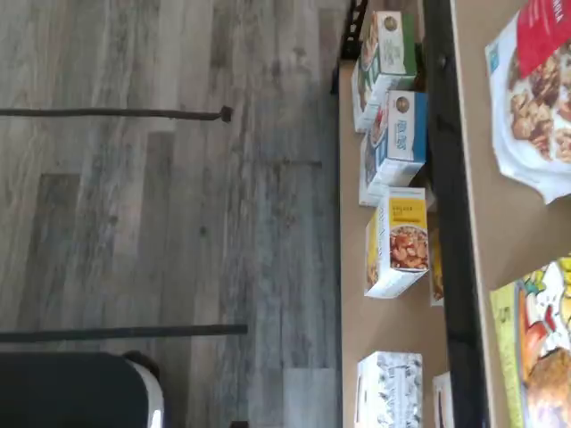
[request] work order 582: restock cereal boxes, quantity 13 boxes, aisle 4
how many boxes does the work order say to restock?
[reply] 13 boxes
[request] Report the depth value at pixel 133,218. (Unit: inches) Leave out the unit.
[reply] 42.5
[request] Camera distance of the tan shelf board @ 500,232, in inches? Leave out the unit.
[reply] 12.9
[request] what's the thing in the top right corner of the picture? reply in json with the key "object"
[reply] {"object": "food bag"}
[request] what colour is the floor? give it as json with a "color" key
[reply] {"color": "gray"}
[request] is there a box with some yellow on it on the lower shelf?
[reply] yes, there is
